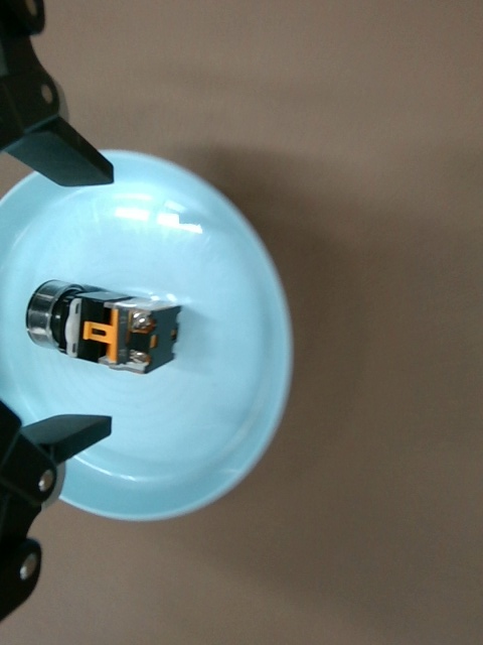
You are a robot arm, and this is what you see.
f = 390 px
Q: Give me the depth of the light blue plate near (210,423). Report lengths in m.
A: Relative to the camera, the light blue plate near (210,423) sits at a depth of 0.195 m.
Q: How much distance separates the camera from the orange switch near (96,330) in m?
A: The camera sees the orange switch near (96,330) at a depth of 0.171 m.
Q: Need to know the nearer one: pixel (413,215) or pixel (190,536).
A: Between pixel (190,536) and pixel (413,215), the nearer to the camera turns out to be pixel (413,215).
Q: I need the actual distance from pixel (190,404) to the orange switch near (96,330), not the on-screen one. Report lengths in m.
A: Pixel (190,404) and the orange switch near (96,330) are 0.059 m apart.
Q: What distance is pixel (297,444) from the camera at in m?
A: Judging by eye, pixel (297,444) is 0.195 m from the camera.
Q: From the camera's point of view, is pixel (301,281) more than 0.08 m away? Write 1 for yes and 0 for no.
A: 1
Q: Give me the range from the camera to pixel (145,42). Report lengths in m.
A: Pixel (145,42) lies at roughly 0.188 m from the camera.
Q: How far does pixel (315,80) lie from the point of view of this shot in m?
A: The camera sees pixel (315,80) at a depth of 0.172 m.
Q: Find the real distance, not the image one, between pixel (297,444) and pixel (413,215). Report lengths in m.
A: From pixel (297,444) to pixel (413,215) it is 0.120 m.
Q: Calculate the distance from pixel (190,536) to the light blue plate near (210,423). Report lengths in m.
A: Between pixel (190,536) and the light blue plate near (210,423), the distance is 0.073 m.
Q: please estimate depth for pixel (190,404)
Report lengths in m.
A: Measured from the camera, pixel (190,404) is 0.197 m away.
